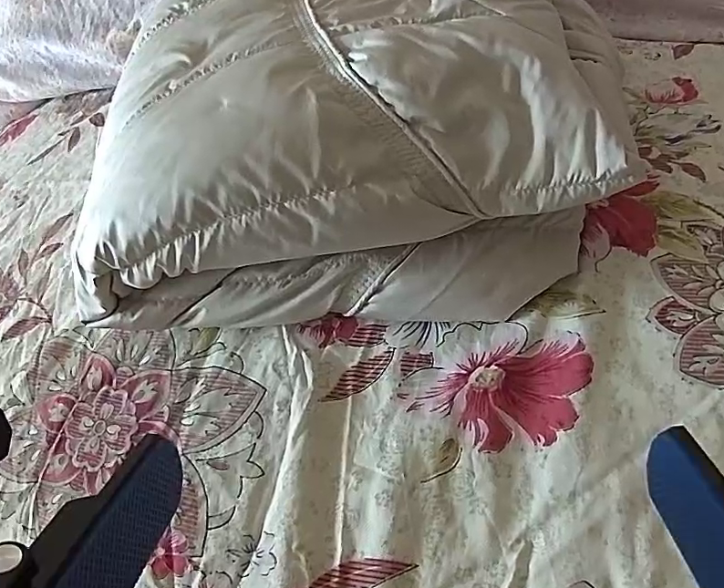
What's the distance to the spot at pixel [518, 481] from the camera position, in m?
About 0.216 meters from the camera.
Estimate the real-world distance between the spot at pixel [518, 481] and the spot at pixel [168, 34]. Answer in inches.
About 12.1 inches apart.
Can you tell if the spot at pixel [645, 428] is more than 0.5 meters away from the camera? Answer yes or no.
No.
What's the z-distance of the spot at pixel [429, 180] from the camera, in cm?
Approximately 22.5 centimeters.
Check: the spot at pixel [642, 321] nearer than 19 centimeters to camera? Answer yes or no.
No.
